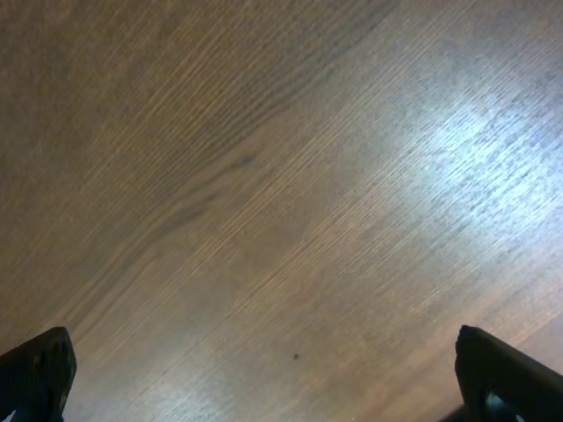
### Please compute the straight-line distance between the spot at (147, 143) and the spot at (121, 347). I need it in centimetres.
16.7 cm

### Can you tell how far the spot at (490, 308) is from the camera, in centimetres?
32.8 cm

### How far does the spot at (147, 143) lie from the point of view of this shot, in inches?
9.4 in

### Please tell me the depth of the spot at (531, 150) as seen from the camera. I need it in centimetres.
27.7 cm

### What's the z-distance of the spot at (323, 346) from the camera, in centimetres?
32.0 cm

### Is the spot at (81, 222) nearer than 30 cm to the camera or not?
yep

